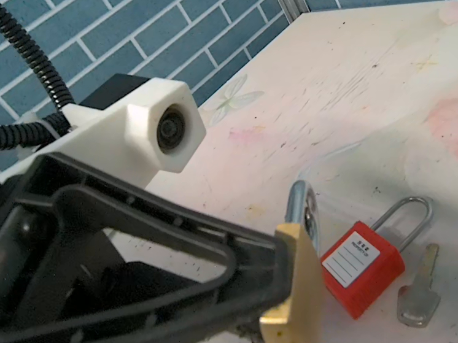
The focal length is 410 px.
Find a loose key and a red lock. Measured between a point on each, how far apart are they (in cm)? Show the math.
Loose key: pixel (420, 293), depth ≈ 24.5 cm
Red lock: pixel (362, 264), depth ≈ 25.7 cm
Gap in the image plane ≈ 3.4 cm
Depth gap = 25.7 − 24.5 = 1.2 cm
Total distance = √(gap in the image plane² + depth gap²) = √(3.4² + 1.2²) = 3.6 cm
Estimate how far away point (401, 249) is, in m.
0.274
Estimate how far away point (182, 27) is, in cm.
67.7
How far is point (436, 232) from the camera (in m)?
0.272
